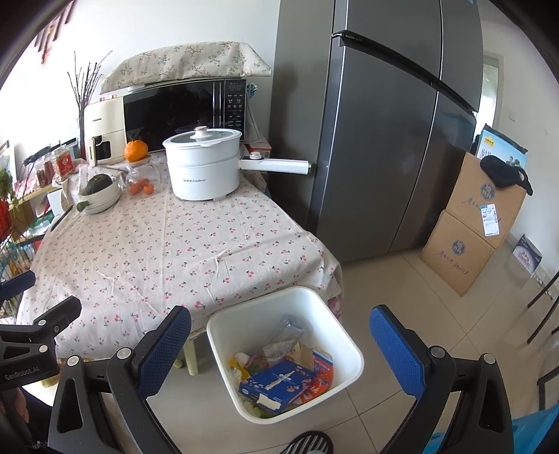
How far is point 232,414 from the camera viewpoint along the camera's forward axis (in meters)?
0.413

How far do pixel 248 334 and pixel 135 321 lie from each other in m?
0.246

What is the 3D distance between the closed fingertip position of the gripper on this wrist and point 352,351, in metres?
0.276

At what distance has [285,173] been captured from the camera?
0.836m

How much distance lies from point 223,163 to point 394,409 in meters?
0.847

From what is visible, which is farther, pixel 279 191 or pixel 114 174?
pixel 279 191

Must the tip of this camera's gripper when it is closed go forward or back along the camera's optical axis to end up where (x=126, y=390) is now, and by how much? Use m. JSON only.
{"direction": "back", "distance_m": 0.085}

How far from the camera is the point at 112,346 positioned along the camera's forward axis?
256 millimetres

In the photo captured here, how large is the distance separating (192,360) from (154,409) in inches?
7.93

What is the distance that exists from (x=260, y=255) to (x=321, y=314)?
168 millimetres

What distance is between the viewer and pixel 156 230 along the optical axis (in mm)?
472

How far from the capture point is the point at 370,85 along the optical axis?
0.410 m

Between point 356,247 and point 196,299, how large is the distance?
628 millimetres

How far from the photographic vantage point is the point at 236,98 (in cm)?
60.5

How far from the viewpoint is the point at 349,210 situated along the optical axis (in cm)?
65.6

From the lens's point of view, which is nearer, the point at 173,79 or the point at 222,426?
the point at 222,426

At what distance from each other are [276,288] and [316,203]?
0.337 m

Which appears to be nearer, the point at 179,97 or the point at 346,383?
the point at 346,383

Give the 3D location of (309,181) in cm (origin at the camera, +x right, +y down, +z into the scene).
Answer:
(9.1, -20.5, 66.0)

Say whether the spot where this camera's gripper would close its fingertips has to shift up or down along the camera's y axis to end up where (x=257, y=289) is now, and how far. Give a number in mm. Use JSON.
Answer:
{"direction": "down", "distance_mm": 41}

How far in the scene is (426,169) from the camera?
0.659 meters

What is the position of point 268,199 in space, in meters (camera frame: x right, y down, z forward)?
(-0.036, -0.133, 0.611)

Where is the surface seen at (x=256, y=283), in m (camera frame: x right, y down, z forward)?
(-0.043, 0.065, 0.369)

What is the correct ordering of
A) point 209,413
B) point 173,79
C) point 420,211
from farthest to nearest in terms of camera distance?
point 420,211 → point 173,79 → point 209,413

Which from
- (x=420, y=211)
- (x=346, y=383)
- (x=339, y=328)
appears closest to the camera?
(x=346, y=383)

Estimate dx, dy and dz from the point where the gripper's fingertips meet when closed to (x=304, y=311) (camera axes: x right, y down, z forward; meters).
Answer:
(0.050, 0.105, 0.317)

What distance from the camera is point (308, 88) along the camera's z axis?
539mm
